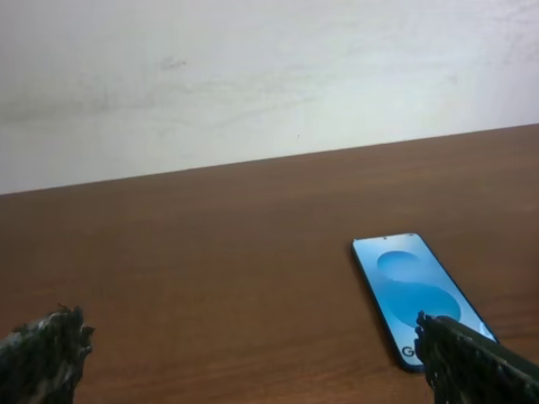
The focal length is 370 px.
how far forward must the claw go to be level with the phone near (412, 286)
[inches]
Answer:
The phone near (412, 286) is 7.6 inches ahead.
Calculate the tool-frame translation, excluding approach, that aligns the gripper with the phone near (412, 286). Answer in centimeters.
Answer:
Move 14.0 centimeters to the right and 14.2 centimeters down.
